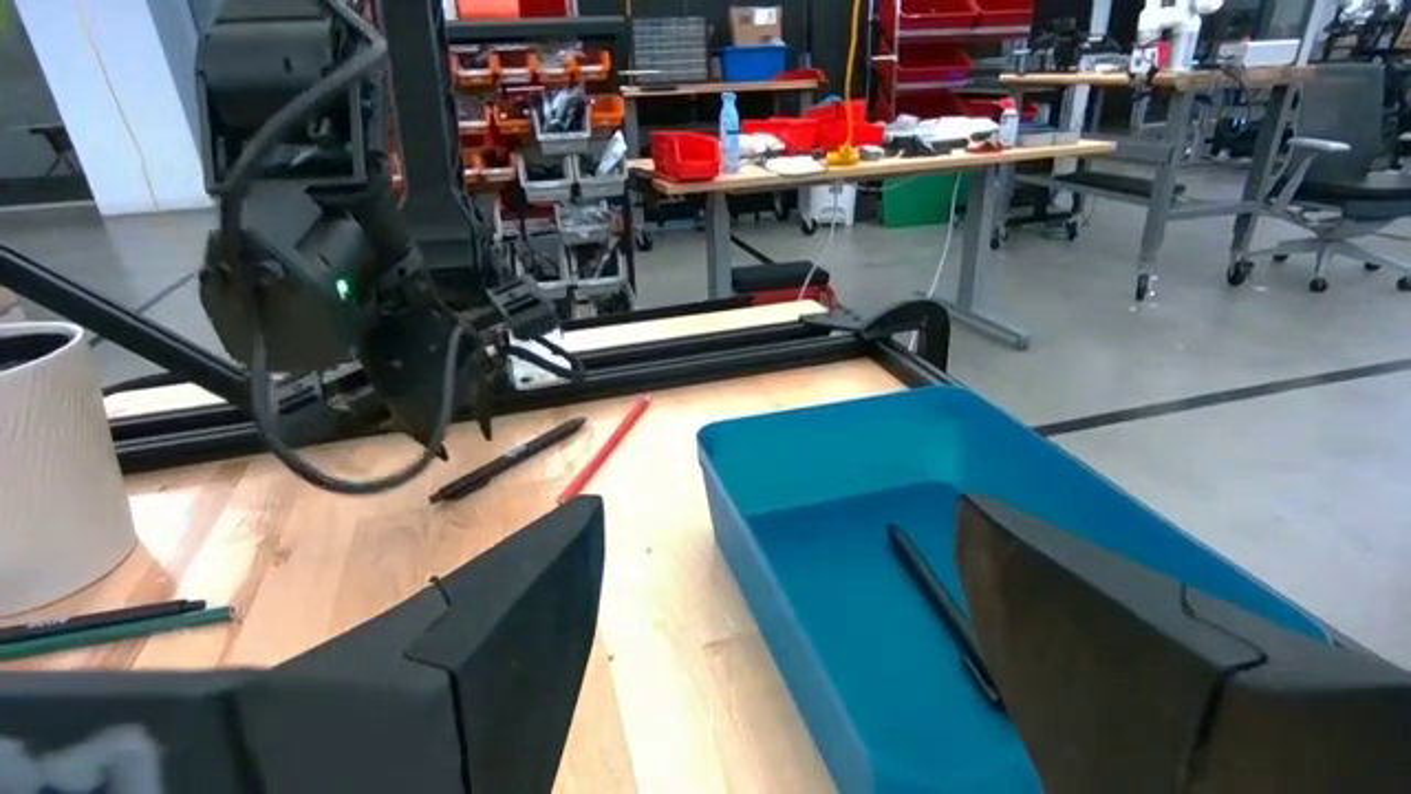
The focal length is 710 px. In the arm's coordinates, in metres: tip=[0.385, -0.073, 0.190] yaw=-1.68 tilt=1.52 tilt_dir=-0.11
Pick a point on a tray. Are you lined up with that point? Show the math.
Tray: at (838, 477)
Spot straight below the gripper: below the picture
Gap right in the picture ≈ 0.063 m
Gap up in the picture ≈ 0.312 m
Picture right, in the arm's axes = (cos(yaw), sin(yaw)) = (cos(-1.68), sin(-1.68)) = (-0.109, -0.994)
Picture up, in the arm's axes = (-sin(yaw), cos(yaw)) = (0.994, -0.109)
Move = gap right · picture right + gap up · picture up = 0.063 · (-0.109, -0.994) + 0.312 · (0.994, -0.109) = (0.303, -0.097) m
Target = tip + move = (0.385, -0.073) + (0.303, -0.097) = (0.688, -0.170) m
Distance to move = √(0.303² + (-0.097)²) = 0.318 m
Lined up (within 0.02 m)? 0.318 ≥ 0.02, so no
